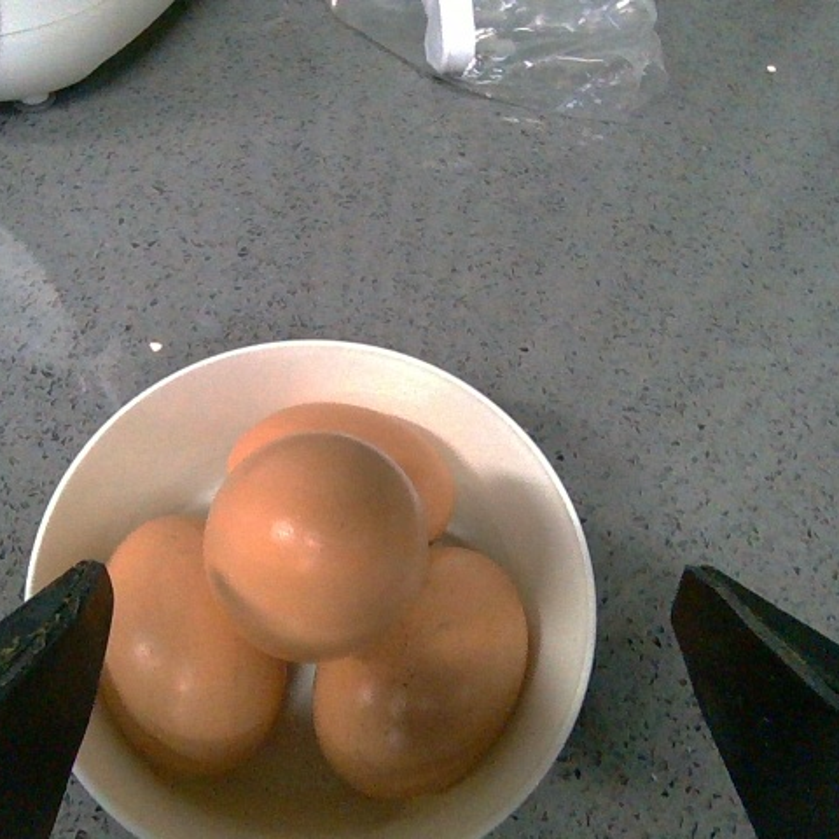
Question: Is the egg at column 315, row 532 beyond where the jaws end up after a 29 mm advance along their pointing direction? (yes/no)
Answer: no

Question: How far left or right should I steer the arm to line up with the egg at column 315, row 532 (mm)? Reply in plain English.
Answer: Just about 9 mm to the left.

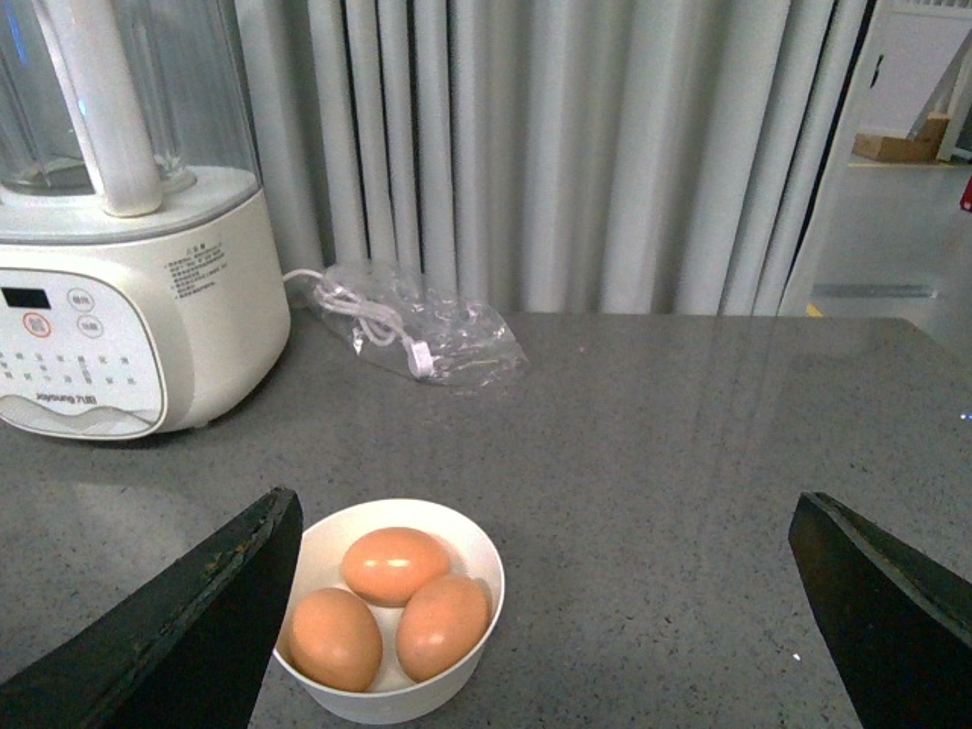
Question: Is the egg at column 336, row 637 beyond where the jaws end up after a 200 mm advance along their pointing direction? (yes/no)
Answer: no

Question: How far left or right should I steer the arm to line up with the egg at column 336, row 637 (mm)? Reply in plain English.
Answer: Just about 79 mm to the left.

